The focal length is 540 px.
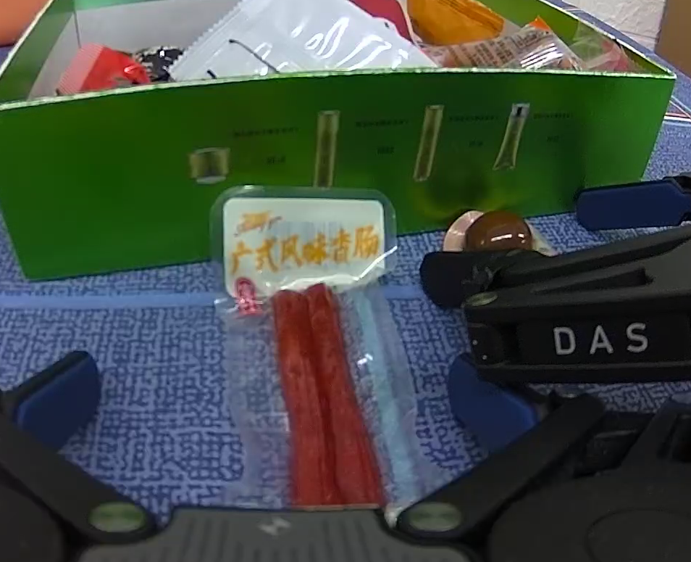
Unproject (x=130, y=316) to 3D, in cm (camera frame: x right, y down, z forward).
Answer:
(-7.0, 1.3, 16.8)

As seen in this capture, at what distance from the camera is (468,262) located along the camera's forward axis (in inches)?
6.27

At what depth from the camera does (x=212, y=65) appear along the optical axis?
20.3 centimetres

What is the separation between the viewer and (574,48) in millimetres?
244

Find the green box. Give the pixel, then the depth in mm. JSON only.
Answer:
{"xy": [132, 182], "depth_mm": 158}

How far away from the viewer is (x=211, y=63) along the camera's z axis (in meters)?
0.203

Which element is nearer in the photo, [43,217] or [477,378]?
[477,378]

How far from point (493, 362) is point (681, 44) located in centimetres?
82.2

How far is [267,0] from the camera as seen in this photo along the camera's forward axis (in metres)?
0.204

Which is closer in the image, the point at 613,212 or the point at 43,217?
the point at 43,217

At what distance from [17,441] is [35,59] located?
191 mm

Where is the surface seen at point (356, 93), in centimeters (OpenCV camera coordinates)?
(0.4, -5.7, 16.0)

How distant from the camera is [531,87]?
0.583 feet

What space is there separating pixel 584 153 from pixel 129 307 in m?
0.189

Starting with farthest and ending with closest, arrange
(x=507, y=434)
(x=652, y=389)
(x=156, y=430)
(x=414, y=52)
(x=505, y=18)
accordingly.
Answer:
(x=505, y=18), (x=414, y=52), (x=652, y=389), (x=156, y=430), (x=507, y=434)

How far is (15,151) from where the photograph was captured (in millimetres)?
138

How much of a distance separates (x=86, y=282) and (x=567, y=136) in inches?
7.60

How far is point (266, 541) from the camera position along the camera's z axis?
2.28 inches

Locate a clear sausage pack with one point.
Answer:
(321,327)
